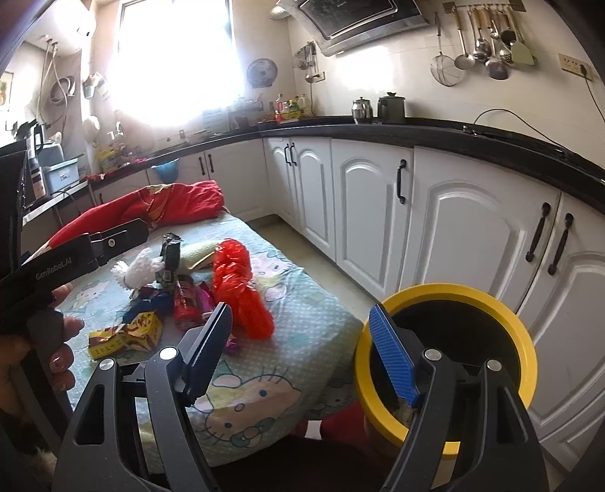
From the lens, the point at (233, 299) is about 22 cm away.
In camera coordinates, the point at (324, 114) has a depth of 166 cm.
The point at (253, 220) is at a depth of 172 cm.
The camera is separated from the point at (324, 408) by 28 cm.
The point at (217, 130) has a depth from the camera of 174 cm.
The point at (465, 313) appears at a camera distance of 30 cm.
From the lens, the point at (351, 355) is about 25 cm away.
